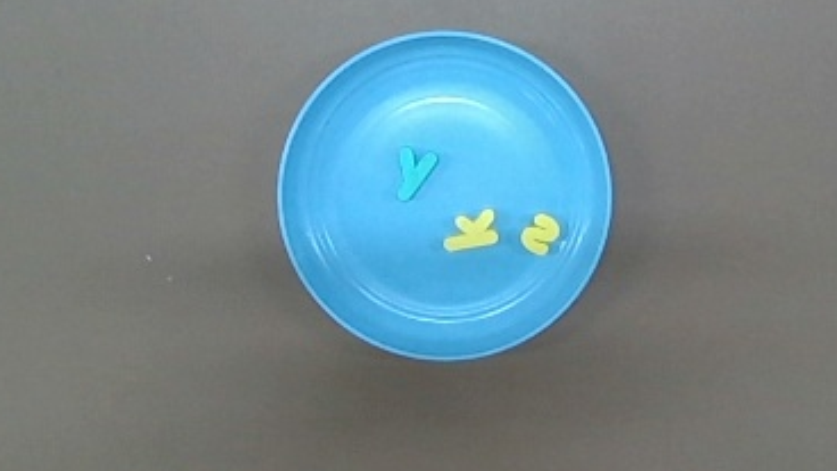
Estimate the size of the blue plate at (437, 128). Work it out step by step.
Physical size: about 19.6 cm
Edge pixels: (278, 195), (610, 195)
Apparent size = 610 - 278 = 332 px
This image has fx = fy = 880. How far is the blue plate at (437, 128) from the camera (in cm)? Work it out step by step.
Depth = focal length * physical size / apparent size = 880 * 19.6 / 332 = 52.0 cm
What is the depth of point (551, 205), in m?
0.540
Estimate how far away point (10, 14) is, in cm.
52.6
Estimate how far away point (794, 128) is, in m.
0.544
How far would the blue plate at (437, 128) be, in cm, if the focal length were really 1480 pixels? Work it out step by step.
Depth = focal length * physical size / apparent size = 1480 * 19.6 / 332 = 87.4 cm
